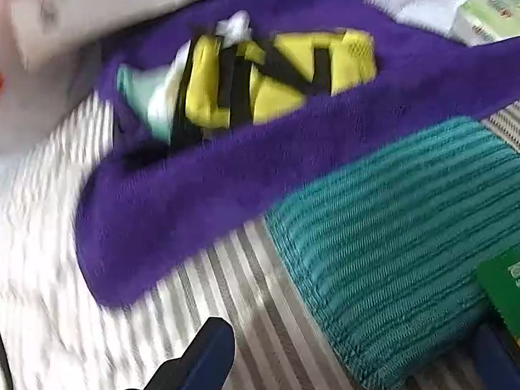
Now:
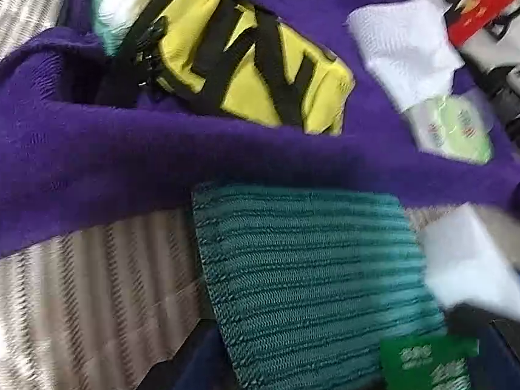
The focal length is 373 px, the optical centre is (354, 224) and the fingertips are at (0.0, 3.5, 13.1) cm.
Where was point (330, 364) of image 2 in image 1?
[424, 309]
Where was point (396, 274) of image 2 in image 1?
[483, 189]
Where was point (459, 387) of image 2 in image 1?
out of view
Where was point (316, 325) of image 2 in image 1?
[399, 276]
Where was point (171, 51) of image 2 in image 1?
[194, 106]
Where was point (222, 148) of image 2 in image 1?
[257, 147]
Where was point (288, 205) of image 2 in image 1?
[345, 184]
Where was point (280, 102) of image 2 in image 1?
[307, 91]
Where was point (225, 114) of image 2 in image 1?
[258, 124]
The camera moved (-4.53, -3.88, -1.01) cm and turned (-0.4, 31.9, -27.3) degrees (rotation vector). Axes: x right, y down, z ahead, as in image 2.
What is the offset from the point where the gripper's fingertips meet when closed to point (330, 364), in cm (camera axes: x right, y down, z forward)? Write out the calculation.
Same point in image 1: (424, 309)
Lens distortion: small
Without the rotation = (424, 309) rotated by (0.4, -31.9, 27.3) degrees = (165, 285)
Shift in x = 165 - 330 = -165 px
Pixels from centre = 165 - 354 = -189 px
Depth = (focal length * move right - pixels from centre * move ahead) / shift = (373 * (-4.53) - (-189) * (-1.01)) / (-165) = (-1689.69 - 190.89) / (-165) = -1880.58 / (-165) = 11.4 cm
Right of the camera: about -0.8 cm
Down from the camera: about 4.5 cm
Offset = (right, down, depth) - fingertips = (-0.8, 4.5, 11.4) - (0.0, 3.5, 13.1) = (-0.8, 1.0, -1.7) cm
Would closing now pinch that exact spot? yes
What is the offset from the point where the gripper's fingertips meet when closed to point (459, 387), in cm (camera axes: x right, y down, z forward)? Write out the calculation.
Same point in image 1: out of view, so can't triangulate
Depth: about 15.5 cm
Right of the camera: about 4.8 cm
Down from the camera: about 7.5 cm
Offset = (right, down, depth) - fingertips = (4.8, 7.5, 15.5) - (0.0, 3.5, 13.1) = (4.8, 4.0, 2.4) cm
Would closing now pinch that exact spot? no
